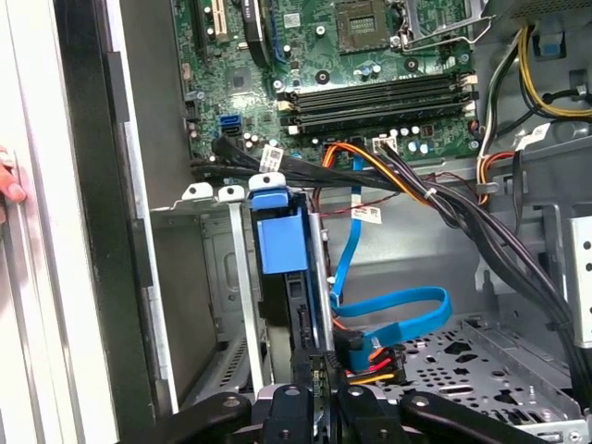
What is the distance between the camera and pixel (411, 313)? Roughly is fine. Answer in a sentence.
Looking through the camera, pixel (411, 313) is about 34 cm away.
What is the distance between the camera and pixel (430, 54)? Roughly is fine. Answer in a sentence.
Looking through the camera, pixel (430, 54) is about 31 cm away.
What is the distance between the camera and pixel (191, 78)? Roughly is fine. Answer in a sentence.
Looking through the camera, pixel (191, 78) is about 31 cm away.
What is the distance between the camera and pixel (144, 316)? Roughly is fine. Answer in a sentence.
Looking through the camera, pixel (144, 316) is about 17 cm away.
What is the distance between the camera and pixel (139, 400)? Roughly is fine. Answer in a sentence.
Looking through the camera, pixel (139, 400) is about 17 cm away.
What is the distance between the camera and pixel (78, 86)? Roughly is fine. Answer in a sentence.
Looking through the camera, pixel (78, 86) is about 16 cm away.
